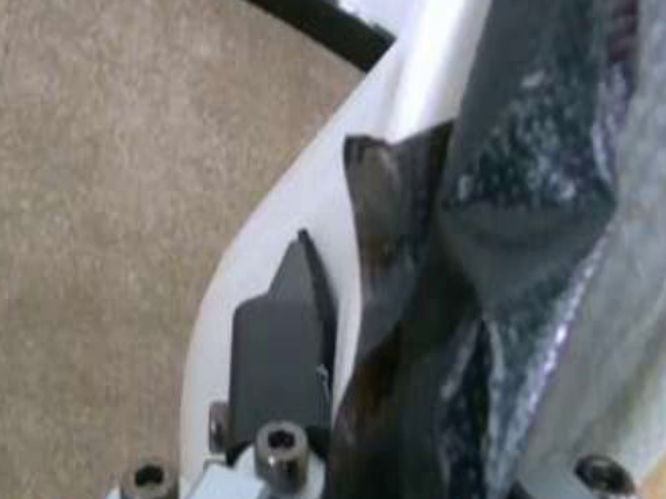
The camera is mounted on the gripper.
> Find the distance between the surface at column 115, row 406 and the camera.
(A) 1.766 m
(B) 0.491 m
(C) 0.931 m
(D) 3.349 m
(B)
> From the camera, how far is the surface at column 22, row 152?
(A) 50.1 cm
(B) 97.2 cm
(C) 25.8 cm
(A)
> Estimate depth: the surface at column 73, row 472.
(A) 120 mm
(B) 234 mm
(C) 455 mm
(C)
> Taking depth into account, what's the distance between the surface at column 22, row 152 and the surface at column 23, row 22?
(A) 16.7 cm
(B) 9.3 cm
(B)
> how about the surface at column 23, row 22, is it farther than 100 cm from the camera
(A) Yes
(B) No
(B)
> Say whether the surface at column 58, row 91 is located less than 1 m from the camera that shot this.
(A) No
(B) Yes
(B)
